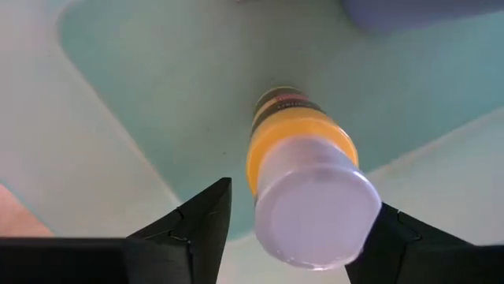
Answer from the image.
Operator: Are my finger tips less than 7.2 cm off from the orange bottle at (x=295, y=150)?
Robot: yes
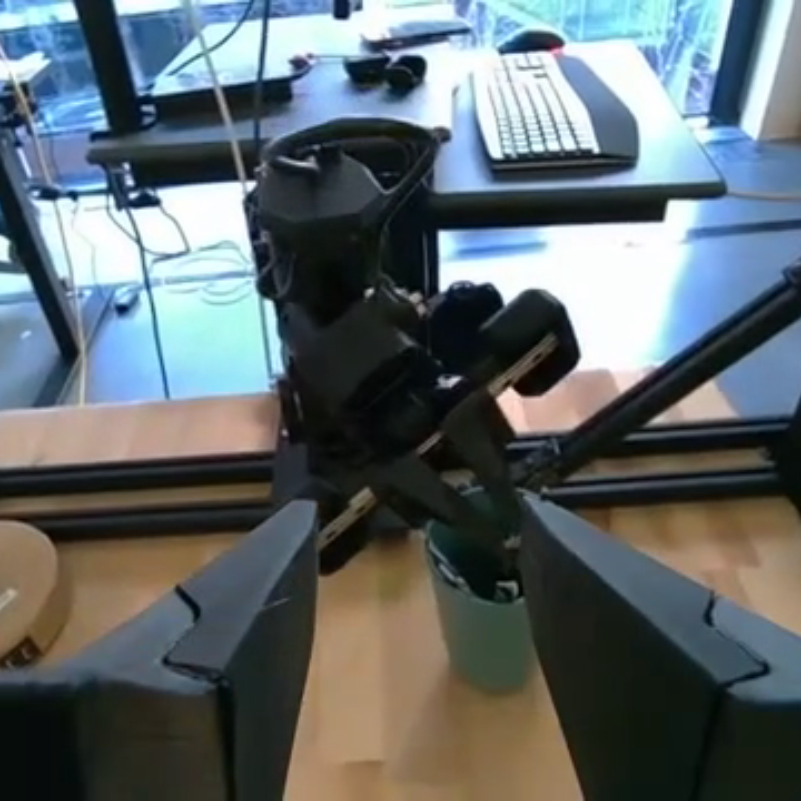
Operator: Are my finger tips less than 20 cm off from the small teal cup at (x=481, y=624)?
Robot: no
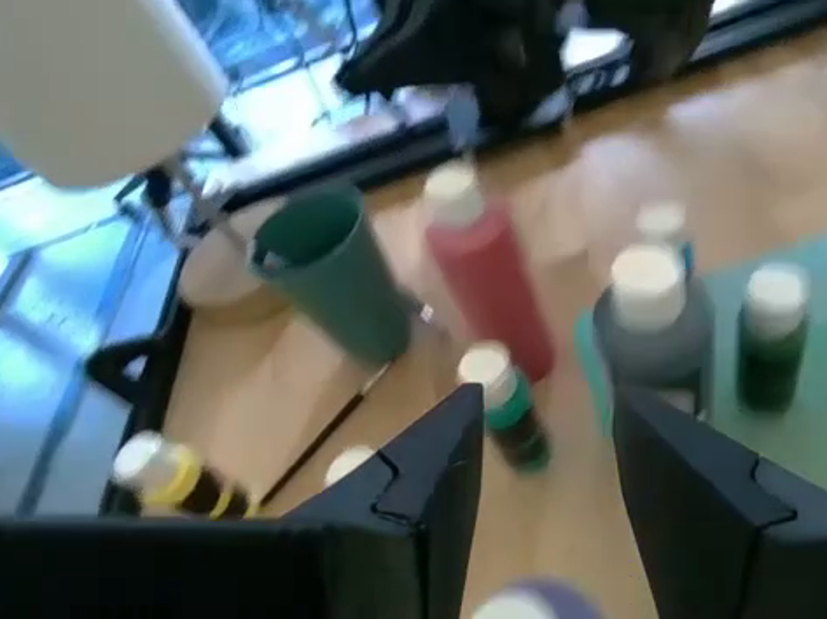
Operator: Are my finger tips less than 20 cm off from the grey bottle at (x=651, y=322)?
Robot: yes
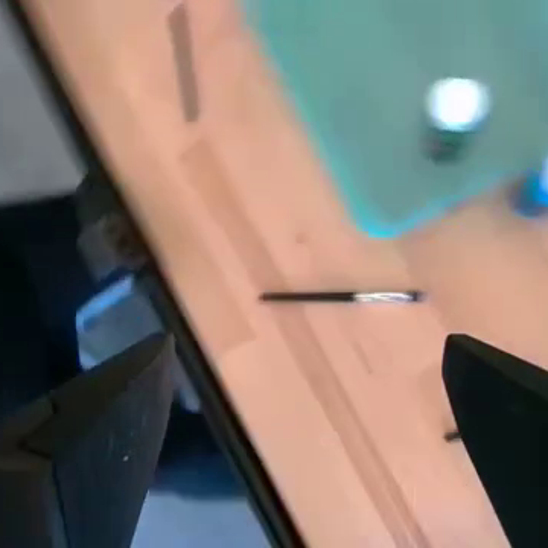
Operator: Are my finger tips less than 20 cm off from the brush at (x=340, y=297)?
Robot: no
